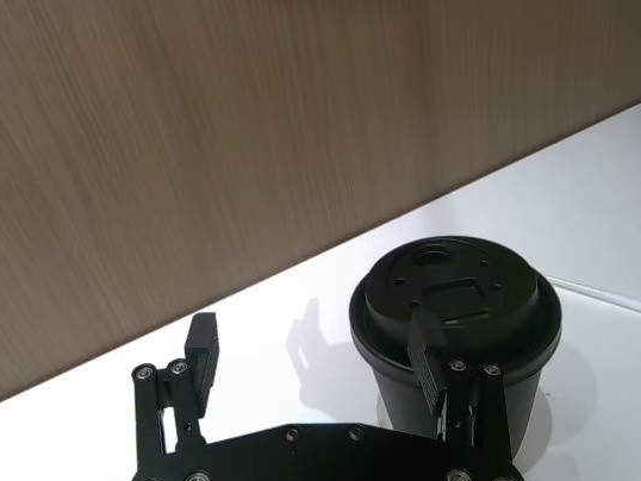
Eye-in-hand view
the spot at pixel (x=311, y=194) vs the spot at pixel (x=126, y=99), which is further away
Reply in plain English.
Of the spot at pixel (x=311, y=194) and the spot at pixel (x=126, y=99), the more remote from the camera is the spot at pixel (x=311, y=194).
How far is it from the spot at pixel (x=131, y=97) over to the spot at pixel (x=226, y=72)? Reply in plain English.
A string stretched from the spot at pixel (x=131, y=97) to the spot at pixel (x=226, y=72) would measure 6.7 cm.
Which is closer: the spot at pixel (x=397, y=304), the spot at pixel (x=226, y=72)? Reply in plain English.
Between the spot at pixel (x=397, y=304) and the spot at pixel (x=226, y=72), the one closer to the camera is the spot at pixel (x=397, y=304).
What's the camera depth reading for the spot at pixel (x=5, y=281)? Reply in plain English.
Looking through the camera, the spot at pixel (x=5, y=281) is about 30.0 cm away.
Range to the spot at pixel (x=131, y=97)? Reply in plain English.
The range from the camera to the spot at pixel (x=131, y=97) is 29.6 cm.
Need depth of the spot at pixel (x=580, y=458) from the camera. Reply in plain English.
The spot at pixel (x=580, y=458) is at a depth of 22.4 cm.
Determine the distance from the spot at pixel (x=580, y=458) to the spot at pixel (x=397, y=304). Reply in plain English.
Measured in 3D, the distance from the spot at pixel (x=580, y=458) to the spot at pixel (x=397, y=304) is 12.6 cm.
